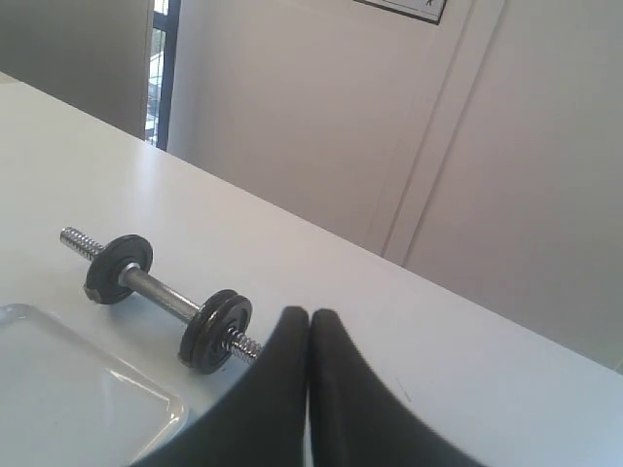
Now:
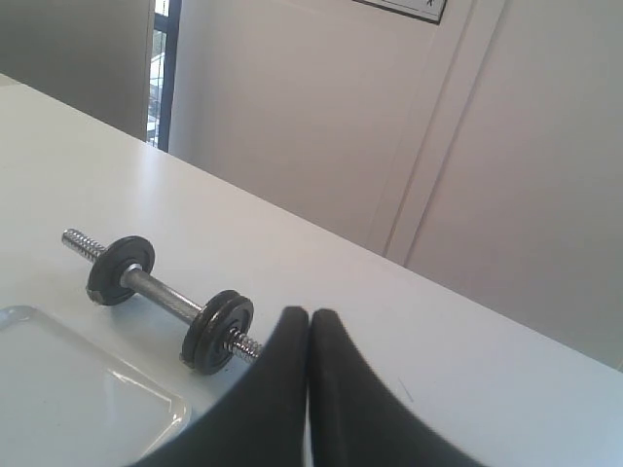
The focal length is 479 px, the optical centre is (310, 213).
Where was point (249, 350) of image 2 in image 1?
[247, 350]
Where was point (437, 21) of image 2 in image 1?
[436, 21]
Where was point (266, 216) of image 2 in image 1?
[264, 215]
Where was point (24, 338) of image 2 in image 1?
[22, 336]
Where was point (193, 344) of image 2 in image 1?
[191, 344]
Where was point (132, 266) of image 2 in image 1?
[130, 264]
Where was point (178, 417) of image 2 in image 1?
[176, 417]
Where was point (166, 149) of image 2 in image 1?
[165, 148]
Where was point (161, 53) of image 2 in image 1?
[160, 52]
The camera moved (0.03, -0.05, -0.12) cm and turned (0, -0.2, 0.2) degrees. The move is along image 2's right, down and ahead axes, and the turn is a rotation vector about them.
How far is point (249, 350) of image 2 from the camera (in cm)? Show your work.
Same point in image 1: (247, 350)
Lens distortion: small
Corrected for the turn = (247, 350) rotated by (0, 0.2, -0.2) degrees = (249, 350)
Disparity in x = 249 - 249 = 0 px, too small to triangulate
Depth by eye ~ 51.9 cm
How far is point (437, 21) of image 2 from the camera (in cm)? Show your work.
Same point in image 1: (436, 21)
Lens distortion: small
Corrected for the turn = (436, 21) rotated by (0, 0.2, -0.2) degrees = (437, 20)
Disparity in y = 20 - 21 = -1 px, too small to triangulate
Depth by eye ~ 115.0 cm
